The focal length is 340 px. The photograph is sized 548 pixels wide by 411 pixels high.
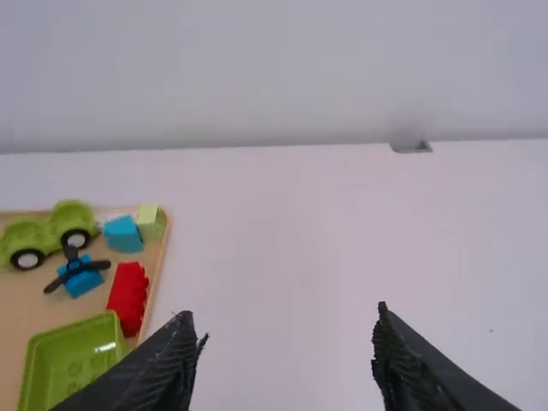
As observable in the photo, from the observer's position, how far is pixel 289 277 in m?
0.358

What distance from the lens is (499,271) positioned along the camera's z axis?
0.365m

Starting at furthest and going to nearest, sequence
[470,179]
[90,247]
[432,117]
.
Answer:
1. [432,117]
2. [470,179]
3. [90,247]

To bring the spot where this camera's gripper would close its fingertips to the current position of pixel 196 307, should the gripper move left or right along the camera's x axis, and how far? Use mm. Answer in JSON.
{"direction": "left", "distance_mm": 84}

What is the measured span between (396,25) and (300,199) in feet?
0.917

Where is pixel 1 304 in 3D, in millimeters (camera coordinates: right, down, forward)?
(-275, 94, 325)

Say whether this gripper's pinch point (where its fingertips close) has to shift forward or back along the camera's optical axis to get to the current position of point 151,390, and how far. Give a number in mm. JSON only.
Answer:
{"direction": "back", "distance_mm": 30}

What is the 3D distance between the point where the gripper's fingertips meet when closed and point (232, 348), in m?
0.229

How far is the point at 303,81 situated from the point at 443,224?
0.288m

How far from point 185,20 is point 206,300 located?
1.191 ft

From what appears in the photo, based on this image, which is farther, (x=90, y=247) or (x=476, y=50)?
(x=476, y=50)

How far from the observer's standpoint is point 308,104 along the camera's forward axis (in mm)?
535

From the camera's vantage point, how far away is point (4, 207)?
436 mm

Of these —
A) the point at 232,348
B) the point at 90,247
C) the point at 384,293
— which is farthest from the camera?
the point at 90,247

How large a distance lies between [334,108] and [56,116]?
17.27 inches

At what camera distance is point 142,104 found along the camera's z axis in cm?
51.5

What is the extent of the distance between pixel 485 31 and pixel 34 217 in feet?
2.170

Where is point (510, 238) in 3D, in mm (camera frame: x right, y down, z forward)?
(278, 36, 401)

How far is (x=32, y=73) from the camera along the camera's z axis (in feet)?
1.549

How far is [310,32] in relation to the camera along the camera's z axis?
18.24 inches

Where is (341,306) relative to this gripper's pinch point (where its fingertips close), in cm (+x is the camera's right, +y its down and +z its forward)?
(5.9, 6.2, 23.7)

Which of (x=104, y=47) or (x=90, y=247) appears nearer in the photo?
(x=90, y=247)

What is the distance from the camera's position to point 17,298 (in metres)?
0.331

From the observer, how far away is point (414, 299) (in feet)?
1.111

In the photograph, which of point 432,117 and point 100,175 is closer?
point 100,175

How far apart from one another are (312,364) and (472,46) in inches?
19.58

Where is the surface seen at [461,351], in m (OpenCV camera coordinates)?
(0.162, 0.129, 0.298)
